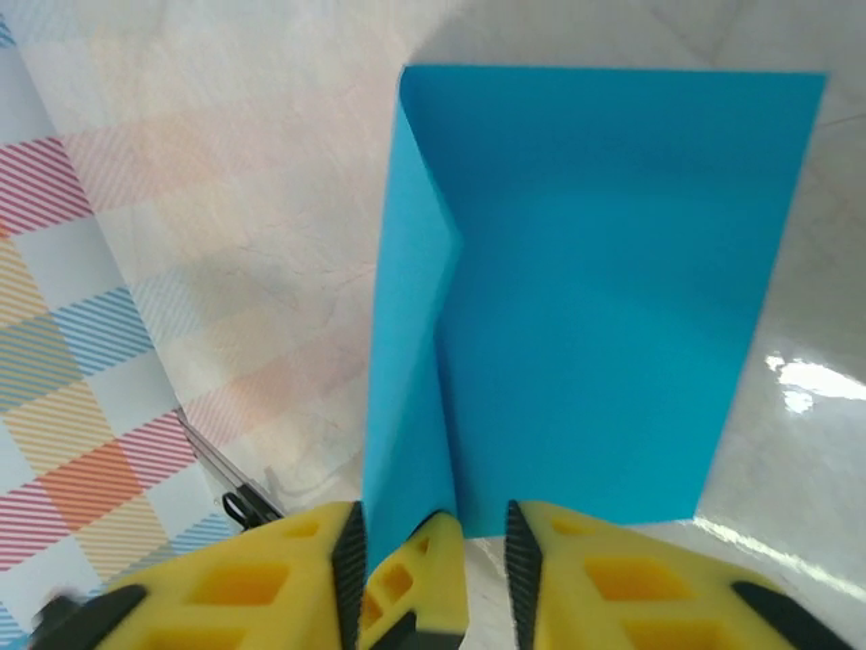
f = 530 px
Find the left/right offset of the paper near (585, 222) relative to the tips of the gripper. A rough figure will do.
Around 0.03 m right.
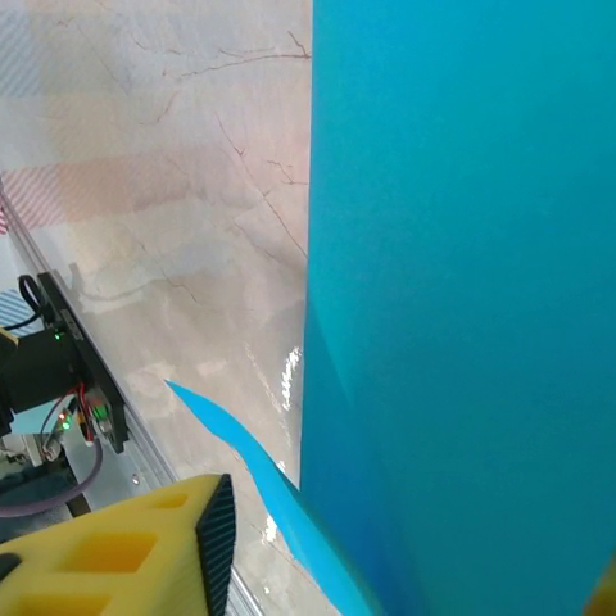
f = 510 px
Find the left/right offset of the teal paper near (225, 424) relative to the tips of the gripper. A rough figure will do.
Around 0.04 m left.
